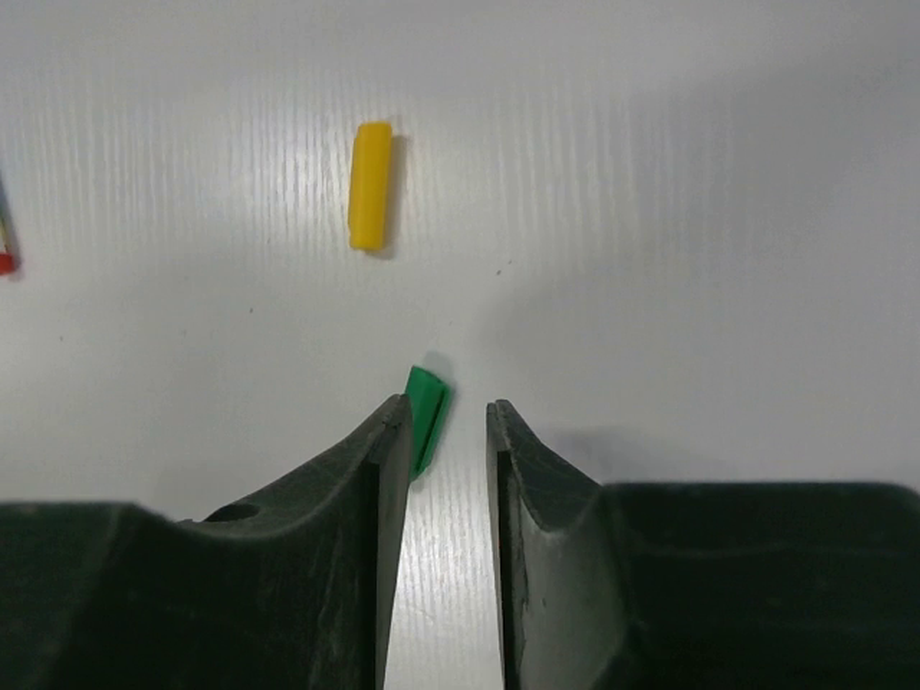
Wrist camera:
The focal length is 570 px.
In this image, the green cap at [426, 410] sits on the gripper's left.
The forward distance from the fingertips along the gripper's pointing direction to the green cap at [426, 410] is 17 mm.
